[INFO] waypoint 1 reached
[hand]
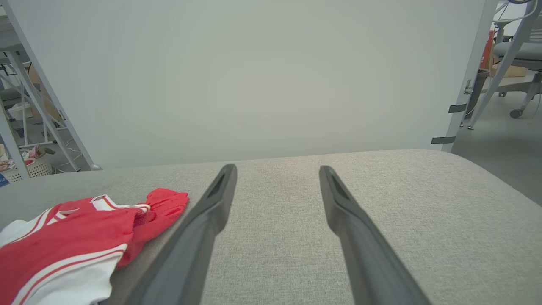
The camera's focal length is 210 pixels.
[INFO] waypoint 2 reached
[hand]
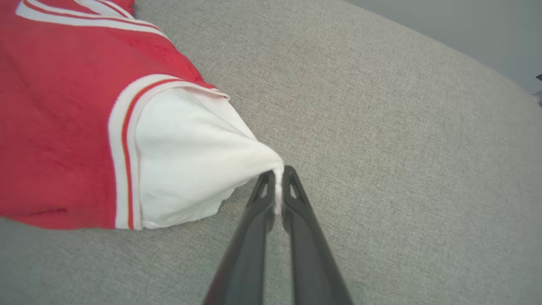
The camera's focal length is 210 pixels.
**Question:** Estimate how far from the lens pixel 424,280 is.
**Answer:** Pixel 424,280 lies at roughly 16.0 cm from the camera.

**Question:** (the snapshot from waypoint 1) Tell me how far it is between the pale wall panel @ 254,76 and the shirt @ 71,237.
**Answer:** The pale wall panel @ 254,76 and the shirt @ 71,237 sit about 46.9 cm from each other.

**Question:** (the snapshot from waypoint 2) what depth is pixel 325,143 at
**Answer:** Seen from the camera, pixel 325,143 lies at a depth of 18.3 cm.

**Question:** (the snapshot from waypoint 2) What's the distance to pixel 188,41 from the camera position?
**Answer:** The depth of pixel 188,41 is 19.9 cm.

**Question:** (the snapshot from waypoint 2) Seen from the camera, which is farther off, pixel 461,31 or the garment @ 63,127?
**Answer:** Comparing how far pixel 461,31 and the garment @ 63,127 are from the camera, the farther is pixel 461,31.

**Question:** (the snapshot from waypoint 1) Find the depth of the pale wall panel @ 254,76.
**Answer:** Looking through the camera, the pale wall panel @ 254,76 is about 53.9 cm away.

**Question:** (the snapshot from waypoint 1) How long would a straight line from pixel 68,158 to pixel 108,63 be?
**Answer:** As the crow flies, pixel 68,158 to pixel 108,63 is 106.2 cm.

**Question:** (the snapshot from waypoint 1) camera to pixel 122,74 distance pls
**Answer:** Measured from the camera, pixel 122,74 is 57.5 cm away.

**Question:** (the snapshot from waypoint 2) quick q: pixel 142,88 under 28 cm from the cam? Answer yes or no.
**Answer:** yes

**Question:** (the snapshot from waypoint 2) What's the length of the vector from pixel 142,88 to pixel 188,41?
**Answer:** Measured point to point, pixel 142,88 and pixel 188,41 are 8.4 cm apart.

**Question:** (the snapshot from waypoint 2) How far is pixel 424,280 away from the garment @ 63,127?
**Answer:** Going straight from pixel 424,280 to the garment @ 63,127 covers 30.8 cm.

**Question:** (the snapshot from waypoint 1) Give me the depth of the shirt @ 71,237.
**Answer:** The shirt @ 71,237 has a depth from the camera of 18.8 cm.

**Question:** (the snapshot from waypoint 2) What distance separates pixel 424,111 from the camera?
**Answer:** The camera sees pixel 424,111 at a depth of 20.6 cm.

